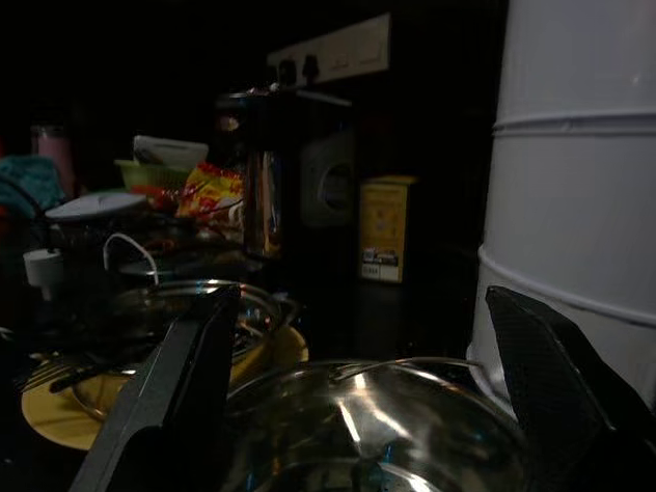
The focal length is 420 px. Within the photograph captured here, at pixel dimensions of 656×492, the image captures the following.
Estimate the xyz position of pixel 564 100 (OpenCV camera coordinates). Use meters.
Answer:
(0.138, -0.085, 0.245)

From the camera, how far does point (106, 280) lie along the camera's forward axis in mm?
551

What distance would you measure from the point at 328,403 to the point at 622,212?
19.0 centimetres

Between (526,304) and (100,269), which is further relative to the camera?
(100,269)

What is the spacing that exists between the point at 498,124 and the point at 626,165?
0.10 m

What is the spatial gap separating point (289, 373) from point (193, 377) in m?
0.16

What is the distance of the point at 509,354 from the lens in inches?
3.88

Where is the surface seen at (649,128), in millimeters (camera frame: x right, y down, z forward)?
(164, -60, 214)

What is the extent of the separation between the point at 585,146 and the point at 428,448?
186 millimetres

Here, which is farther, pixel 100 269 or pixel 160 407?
pixel 100 269

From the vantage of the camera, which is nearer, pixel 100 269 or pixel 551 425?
pixel 551 425

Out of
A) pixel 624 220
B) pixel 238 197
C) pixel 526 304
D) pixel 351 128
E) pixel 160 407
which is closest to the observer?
pixel 160 407

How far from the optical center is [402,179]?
581mm

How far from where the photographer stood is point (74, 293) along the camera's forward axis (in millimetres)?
502

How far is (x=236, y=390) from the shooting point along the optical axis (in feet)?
0.71

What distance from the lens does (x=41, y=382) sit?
12.23 inches

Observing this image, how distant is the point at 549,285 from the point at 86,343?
315mm

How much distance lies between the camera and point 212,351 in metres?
0.09

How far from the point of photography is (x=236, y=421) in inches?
8.28

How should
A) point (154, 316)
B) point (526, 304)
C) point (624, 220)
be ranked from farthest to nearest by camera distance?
1. point (154, 316)
2. point (624, 220)
3. point (526, 304)

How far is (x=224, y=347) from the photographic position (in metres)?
0.09

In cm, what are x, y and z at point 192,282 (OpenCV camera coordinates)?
(-13.3, 3.6, 41.3)

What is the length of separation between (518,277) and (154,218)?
760 millimetres
